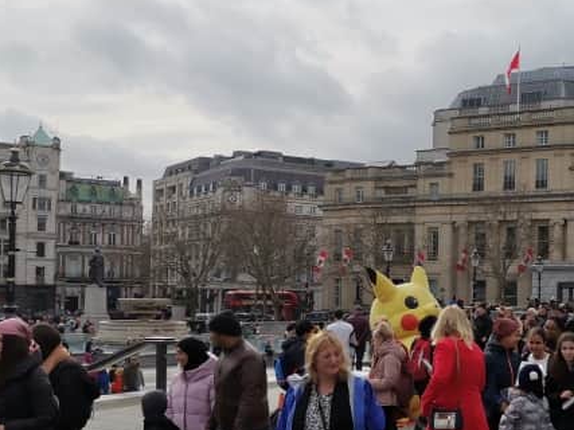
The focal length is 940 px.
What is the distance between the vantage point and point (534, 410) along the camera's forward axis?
767 centimetres

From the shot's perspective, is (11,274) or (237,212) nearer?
(11,274)

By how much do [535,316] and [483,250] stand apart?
60.2 m

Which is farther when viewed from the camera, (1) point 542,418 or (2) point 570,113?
(2) point 570,113

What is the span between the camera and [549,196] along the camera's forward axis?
75.4 m

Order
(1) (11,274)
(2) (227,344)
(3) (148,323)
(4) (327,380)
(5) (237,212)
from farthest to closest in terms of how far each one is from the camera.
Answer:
(5) (237,212) > (3) (148,323) > (1) (11,274) > (2) (227,344) > (4) (327,380)

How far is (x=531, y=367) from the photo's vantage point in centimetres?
771

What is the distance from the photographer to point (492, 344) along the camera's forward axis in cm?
893

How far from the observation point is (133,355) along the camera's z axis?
67.9 ft

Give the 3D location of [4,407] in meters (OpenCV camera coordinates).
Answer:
(-1.75, 1.22, 6.14)

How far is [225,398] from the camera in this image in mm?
6970

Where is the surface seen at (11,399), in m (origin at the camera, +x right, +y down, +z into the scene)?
(-1.72, 1.17, 6.16)

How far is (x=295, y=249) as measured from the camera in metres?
78.7

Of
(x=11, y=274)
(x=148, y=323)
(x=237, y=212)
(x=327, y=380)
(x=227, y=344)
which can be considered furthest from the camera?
(x=237, y=212)

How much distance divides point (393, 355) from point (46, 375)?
4.17 m

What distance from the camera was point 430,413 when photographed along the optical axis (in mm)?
6976

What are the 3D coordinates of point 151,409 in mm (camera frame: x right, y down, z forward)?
(-1005, 1457, 7181)

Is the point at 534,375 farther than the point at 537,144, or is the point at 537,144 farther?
the point at 537,144

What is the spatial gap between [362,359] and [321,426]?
16.9 metres

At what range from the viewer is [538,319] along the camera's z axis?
58.6 ft

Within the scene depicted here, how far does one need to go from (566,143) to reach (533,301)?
4595 cm

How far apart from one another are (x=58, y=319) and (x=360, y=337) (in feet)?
87.1

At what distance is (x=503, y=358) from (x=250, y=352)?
299 cm
